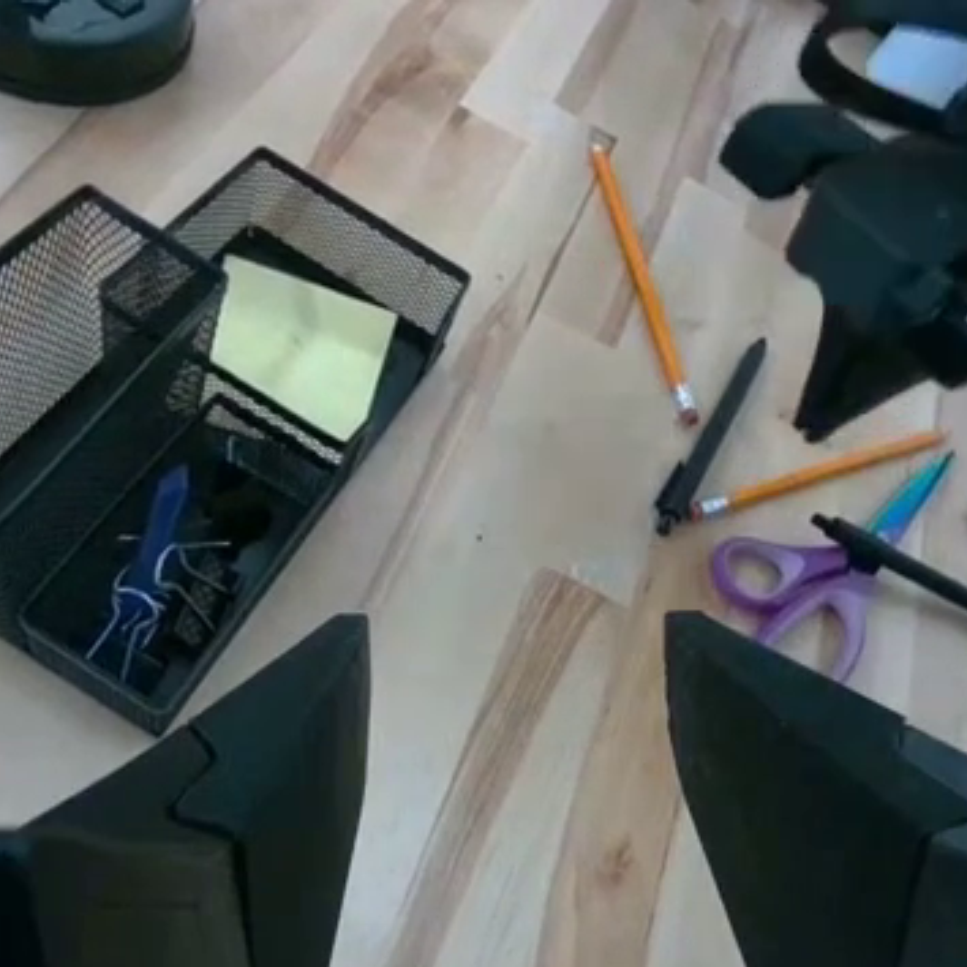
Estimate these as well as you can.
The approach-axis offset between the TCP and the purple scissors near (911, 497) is 269 mm.
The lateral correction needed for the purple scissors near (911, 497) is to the right.
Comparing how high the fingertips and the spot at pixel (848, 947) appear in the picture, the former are higher.
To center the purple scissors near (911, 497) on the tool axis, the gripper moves 197 mm to the right and 77 mm down.
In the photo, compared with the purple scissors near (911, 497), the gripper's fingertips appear lower.
